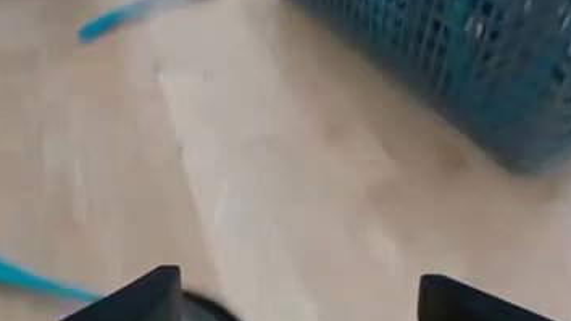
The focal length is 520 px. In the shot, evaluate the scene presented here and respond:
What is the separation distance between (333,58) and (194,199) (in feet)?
0.602

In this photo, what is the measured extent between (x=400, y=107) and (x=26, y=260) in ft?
0.923

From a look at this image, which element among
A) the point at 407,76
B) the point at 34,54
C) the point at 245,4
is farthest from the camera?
the point at 245,4

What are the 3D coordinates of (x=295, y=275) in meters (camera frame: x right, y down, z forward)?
(0.006, 0.066, 0.300)

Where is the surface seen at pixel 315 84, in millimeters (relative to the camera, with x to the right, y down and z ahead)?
(23, -59, 422)

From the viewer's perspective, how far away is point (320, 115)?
0.397m

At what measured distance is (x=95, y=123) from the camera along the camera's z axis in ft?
1.266

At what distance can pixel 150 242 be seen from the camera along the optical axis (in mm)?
313

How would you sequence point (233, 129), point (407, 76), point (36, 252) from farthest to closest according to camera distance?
point (407, 76) → point (233, 129) → point (36, 252)

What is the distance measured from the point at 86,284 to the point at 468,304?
25.5 cm

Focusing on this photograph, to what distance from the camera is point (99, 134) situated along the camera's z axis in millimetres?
378

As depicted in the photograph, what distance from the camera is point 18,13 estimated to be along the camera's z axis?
0.489 meters

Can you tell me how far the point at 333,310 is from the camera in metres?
0.285

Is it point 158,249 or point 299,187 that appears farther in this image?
point 299,187

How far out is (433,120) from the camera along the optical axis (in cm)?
39.5

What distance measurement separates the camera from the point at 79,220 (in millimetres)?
323

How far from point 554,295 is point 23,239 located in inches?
12.35

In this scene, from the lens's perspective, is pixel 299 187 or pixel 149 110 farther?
pixel 149 110

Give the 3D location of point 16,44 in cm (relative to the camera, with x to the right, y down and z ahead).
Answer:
(-23.8, -10.3, 45.5)

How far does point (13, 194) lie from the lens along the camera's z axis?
1.103 feet

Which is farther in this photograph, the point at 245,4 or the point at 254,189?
the point at 245,4

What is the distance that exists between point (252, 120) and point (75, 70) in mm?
161

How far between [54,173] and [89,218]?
0.167 ft
